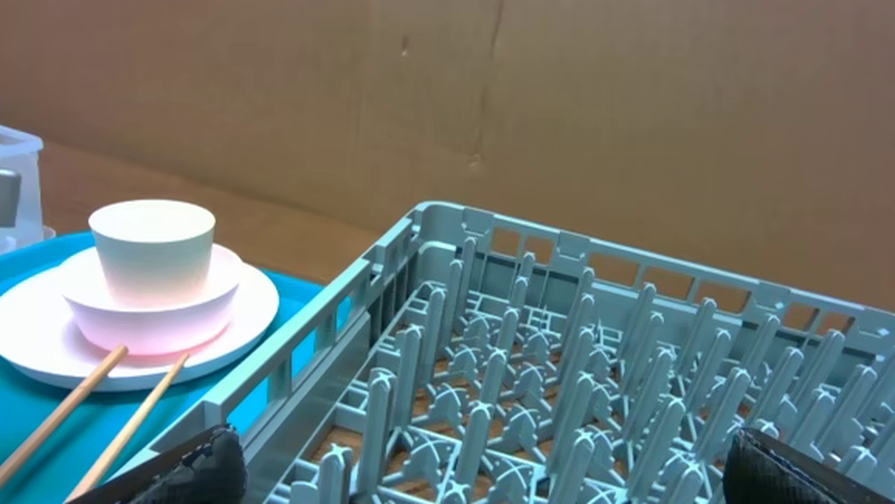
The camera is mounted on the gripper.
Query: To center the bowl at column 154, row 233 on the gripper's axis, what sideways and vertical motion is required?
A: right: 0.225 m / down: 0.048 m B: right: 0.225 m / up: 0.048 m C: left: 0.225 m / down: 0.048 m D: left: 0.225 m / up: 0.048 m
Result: C
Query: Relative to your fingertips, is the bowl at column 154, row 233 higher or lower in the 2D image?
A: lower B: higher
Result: B
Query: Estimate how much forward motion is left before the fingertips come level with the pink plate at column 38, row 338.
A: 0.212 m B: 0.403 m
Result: A
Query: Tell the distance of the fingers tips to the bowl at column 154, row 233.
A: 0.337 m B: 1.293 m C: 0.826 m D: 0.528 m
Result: A
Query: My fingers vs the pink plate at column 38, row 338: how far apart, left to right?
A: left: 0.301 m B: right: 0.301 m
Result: A
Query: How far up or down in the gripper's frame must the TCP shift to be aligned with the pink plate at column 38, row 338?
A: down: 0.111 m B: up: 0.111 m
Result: A
